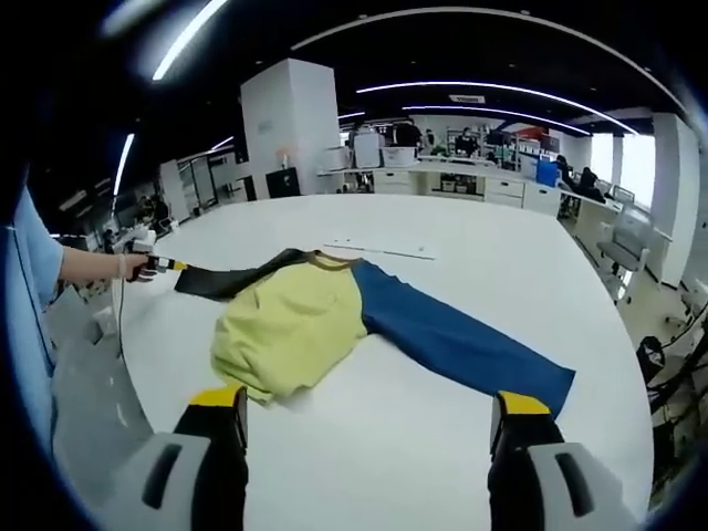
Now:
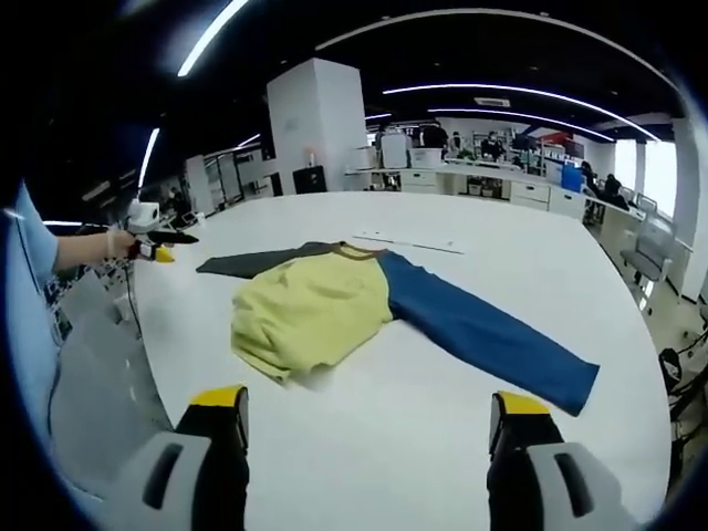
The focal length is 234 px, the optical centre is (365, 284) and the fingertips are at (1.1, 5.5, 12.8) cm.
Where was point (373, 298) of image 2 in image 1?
[346, 312]
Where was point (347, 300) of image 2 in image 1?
[321, 316]
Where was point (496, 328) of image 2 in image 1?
[470, 337]
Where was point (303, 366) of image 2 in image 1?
[284, 390]
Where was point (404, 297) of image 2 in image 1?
[377, 309]
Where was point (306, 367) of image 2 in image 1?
[287, 391]
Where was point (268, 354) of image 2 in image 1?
[249, 377]
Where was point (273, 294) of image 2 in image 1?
[248, 315]
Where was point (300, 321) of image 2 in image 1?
[276, 341]
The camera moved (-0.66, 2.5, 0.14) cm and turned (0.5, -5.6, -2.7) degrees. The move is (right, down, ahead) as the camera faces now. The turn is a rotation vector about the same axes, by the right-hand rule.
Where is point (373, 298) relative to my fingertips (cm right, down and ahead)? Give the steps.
Match in image 1: (346, 312)
Lens distortion: small
Without the rotation = (346, 312) rotated by (-0.5, 5.6, 2.7) degrees = (368, 314)
Shift in y = 314 - 298 = 16 px
Pixels from centre = 314 - 284 = 30 px
Depth = (focal length × move down - pixels from centre × move ahead) / shift = (234 × 2.5 - 30 × 0.14) / 16 = (585 - 4.2) / 16 = 580.8 / 16 = 36.3 cm
Right of the camera = (x - centre x) × depth / focal length = (373 - 365) × 36.3 / 234 = 1.2 cm
Down from the camera = (y - centre y) × depth / focal length = (298 - 284) × 36.3 / 234 = 2.2 cm
Offset = (right, down, depth) - fingertips = (1.2, 2.2, 36.3) - (1.1, 5.5, 12.8) = (0.1, -3.3, 23.5) cm
Is that point where the fingertips would close? no
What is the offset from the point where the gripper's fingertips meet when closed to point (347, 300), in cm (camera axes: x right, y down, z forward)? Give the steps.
Match in image 1: (321, 316)
Lens distortion: small
Without the rotation = (321, 316) rotated by (-0.5, 5.6, 2.7) degrees = (343, 316)
Shift in y = 316 - 300 = 16 px
Pixels from centre = 316 - 284 = 32 px
Depth = (focal length × move down - pixels from centre × move ahead) / shift = (234 × 2.5 - 32 × 0.14) / 16 = (585 - 4.48) / 16 = 580.52 / 16 = 36.3 cm
Right of the camera = (x - centre x) × depth / focal length = (347 - 365) × 36.3 / 234 = -2.8 cm
Down from the camera = (y - centre y) × depth / focal length = (300 - 284) × 36.3 / 234 = 2.5 cm
Offset = (right, down, depth) - fingertips = (-2.8, 2.5, 36.3) - (1.1, 5.5, 12.8) = (-3.9, -3.0, 23.5) cm
Is that point where the fingertips would close? no
